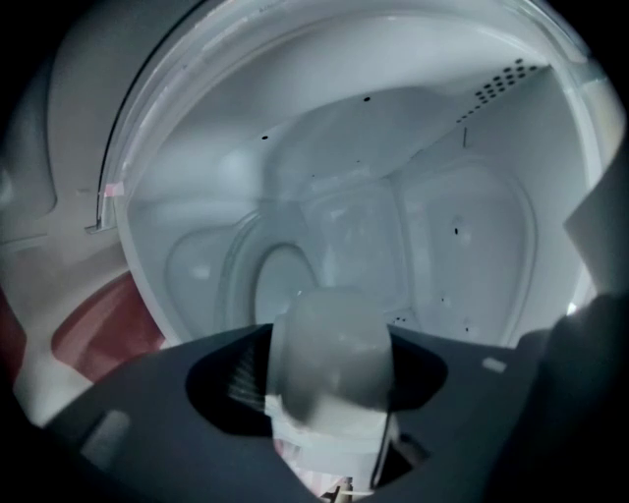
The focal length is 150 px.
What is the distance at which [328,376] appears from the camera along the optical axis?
5.5 centimetres

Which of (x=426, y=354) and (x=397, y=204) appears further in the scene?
(x=397, y=204)

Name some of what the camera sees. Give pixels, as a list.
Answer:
- clear plastic bowl (334, 195)

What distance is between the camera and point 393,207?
0.243m

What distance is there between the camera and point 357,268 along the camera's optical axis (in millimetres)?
293

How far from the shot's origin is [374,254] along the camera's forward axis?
0.278m

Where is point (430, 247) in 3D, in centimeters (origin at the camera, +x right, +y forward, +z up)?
(17.1, 19.1, 0.7)

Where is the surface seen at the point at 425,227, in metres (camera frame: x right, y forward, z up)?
(0.162, 0.193, 0.037)

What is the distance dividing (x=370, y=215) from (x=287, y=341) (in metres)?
0.247

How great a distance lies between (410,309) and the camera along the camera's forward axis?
282mm

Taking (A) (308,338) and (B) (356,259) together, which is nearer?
(A) (308,338)

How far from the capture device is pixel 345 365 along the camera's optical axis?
0.183 feet

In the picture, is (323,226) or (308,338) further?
(323,226)

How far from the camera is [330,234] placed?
281 millimetres

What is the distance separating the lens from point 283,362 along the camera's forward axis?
66 millimetres

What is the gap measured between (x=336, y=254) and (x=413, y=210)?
6.26 inches

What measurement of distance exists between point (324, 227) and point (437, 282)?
21.3cm

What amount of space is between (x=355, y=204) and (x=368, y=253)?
0.097 m
